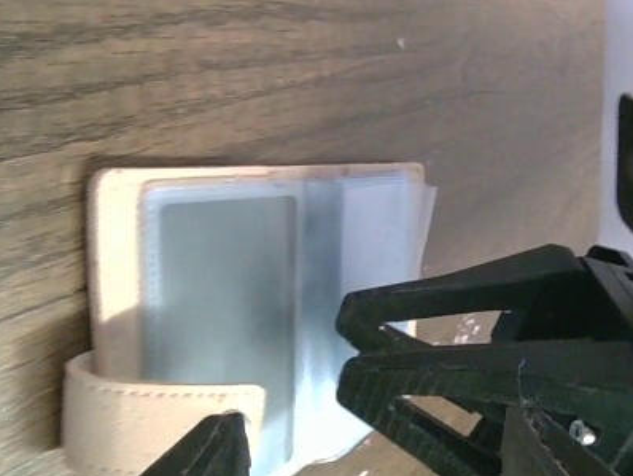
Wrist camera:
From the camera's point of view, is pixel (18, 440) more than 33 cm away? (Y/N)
N

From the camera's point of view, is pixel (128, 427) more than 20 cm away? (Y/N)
N

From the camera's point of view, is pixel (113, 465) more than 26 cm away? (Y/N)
N

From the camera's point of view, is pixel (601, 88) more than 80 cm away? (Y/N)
N

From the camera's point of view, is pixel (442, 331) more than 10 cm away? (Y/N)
Y

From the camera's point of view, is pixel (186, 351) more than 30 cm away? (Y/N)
N

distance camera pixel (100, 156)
~14.5 cm

